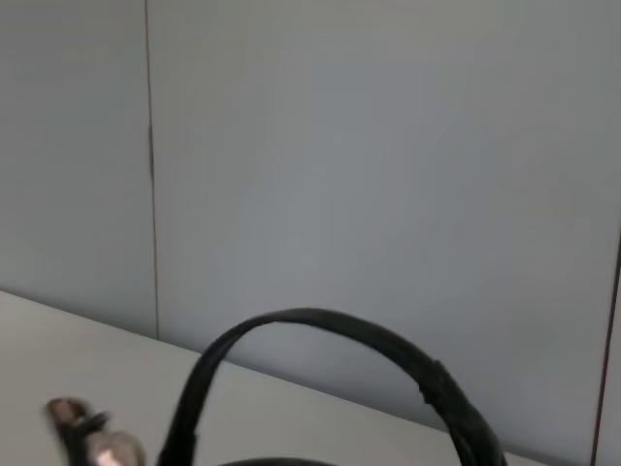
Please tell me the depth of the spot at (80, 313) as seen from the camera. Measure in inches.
approximately 25.4 inches

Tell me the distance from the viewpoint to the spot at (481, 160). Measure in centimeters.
approximately 39.5 centimeters

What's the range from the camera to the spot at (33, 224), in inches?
approximately 25.8 inches

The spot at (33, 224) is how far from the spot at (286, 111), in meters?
approximately 0.356 meters

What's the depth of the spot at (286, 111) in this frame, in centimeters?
approximately 46.7 centimeters

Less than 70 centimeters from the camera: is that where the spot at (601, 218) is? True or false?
true

